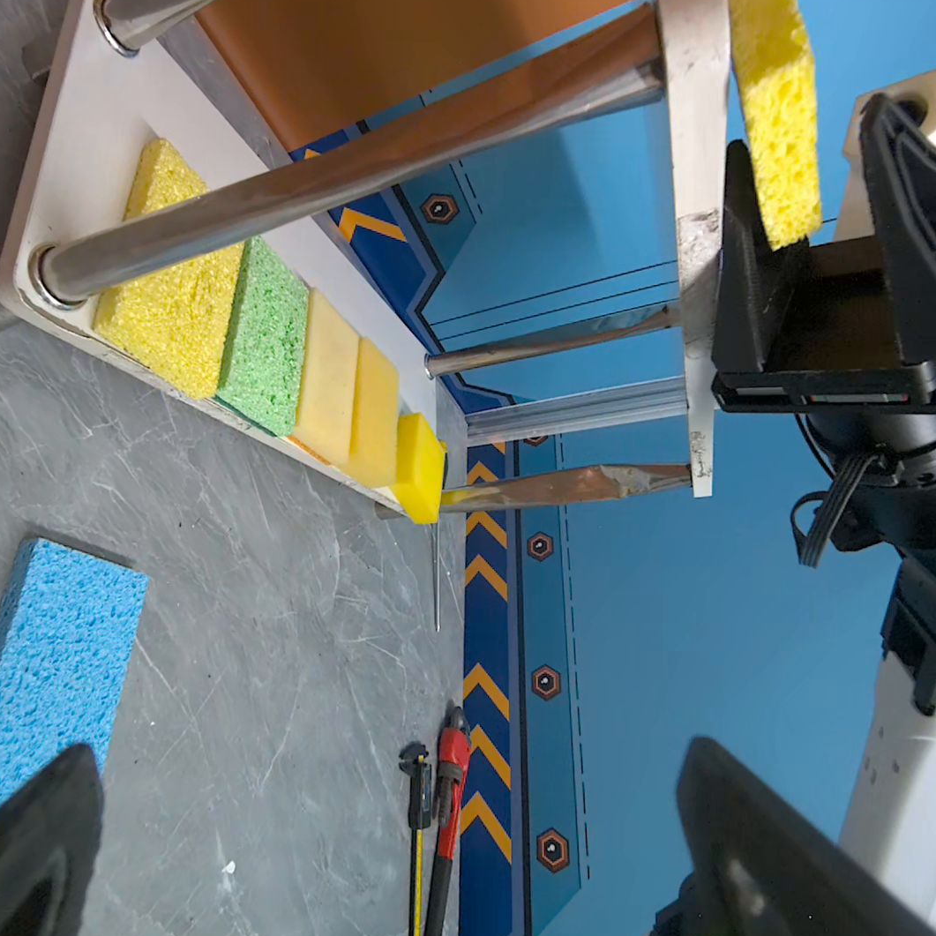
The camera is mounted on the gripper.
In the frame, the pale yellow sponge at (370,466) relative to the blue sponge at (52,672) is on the right.
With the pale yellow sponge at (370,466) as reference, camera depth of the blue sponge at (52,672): closer.
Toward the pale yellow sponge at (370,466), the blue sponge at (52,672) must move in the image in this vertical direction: up.
